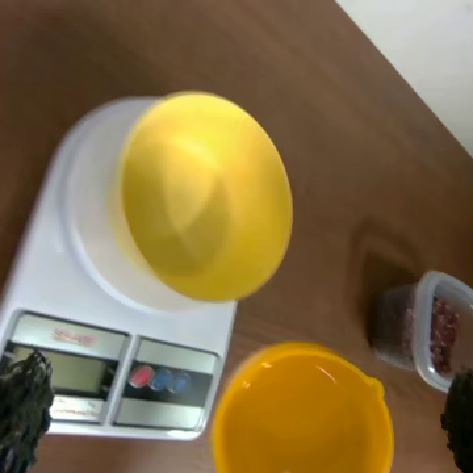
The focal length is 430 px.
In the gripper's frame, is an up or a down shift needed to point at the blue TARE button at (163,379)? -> down
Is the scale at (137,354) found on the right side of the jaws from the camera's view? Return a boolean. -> False
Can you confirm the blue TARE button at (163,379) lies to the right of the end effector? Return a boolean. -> False
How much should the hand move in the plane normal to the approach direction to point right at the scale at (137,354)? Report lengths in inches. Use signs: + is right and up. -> [-2.9, -4.4]
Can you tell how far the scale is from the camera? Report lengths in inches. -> 10.6
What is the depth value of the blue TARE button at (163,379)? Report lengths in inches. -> 11.0
